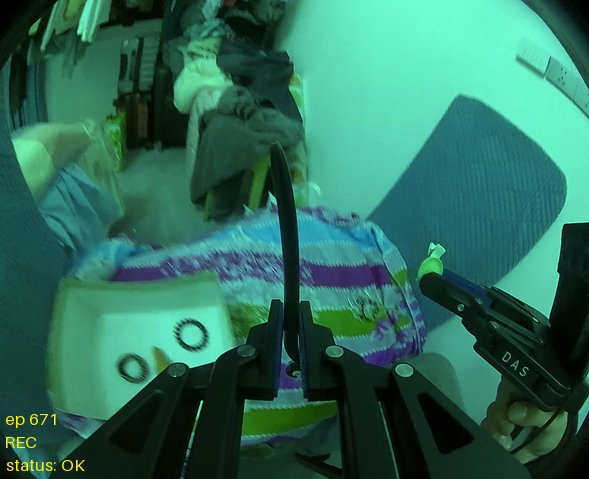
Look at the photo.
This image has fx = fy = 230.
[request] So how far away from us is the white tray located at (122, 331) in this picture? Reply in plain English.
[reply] Relative to the camera, the white tray located at (122, 331) sits at a depth of 27.5 cm.
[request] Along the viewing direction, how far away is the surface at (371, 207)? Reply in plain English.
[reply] From the viewpoint of this photo, the surface at (371, 207) is 67.5 cm away.
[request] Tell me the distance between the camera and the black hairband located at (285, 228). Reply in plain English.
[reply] From the look of it, the black hairband located at (285, 228) is 9.8 cm from the camera.
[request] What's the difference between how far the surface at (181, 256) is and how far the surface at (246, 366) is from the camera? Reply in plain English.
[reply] The offset in depth of the surface at (181, 256) relative to the surface at (246, 366) is 30.3 cm.
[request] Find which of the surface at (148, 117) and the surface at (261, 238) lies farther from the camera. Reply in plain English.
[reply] In terms of distance to the camera, between the surface at (148, 117) and the surface at (261, 238) the larger belongs to the surface at (148, 117).
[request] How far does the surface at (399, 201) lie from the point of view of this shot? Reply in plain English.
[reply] The surface at (399, 201) lies at roughly 51.6 cm from the camera.
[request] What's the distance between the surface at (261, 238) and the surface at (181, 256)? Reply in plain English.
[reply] The real-world distance between the surface at (261, 238) and the surface at (181, 256) is approximately 18.1 cm.
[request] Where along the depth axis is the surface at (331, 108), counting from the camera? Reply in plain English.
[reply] The estimated depth of the surface at (331, 108) from the camera is 76.6 cm.
